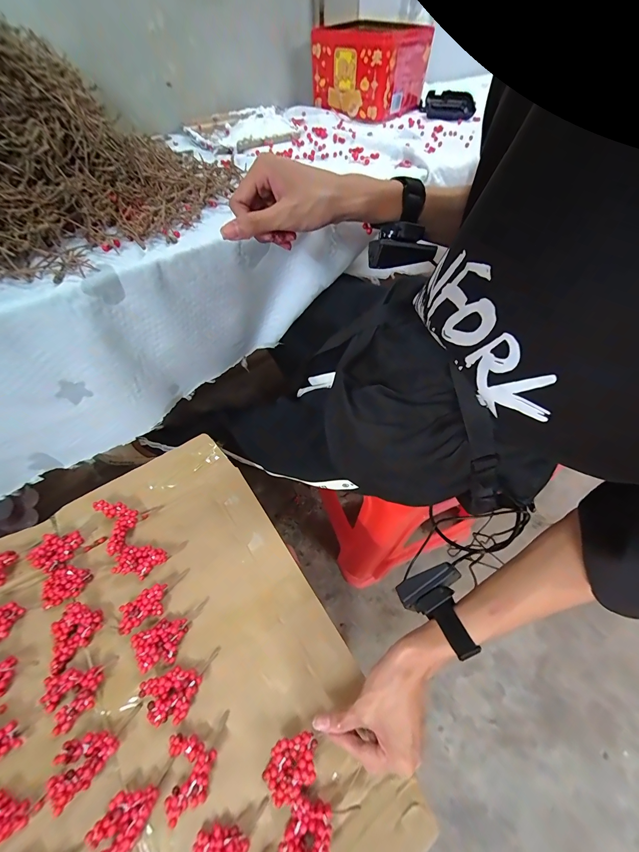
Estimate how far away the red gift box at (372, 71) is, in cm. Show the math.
Opposite edges: (312, 69), (427, 69)
True span ≈ 24.7 cm
Span in pixels = 427 - 312 = 115 px
Focal length ≈ 320 px
Depth = focal length · true span / span in pixels = 320 · 24.7 / 115 = 68.7 cm
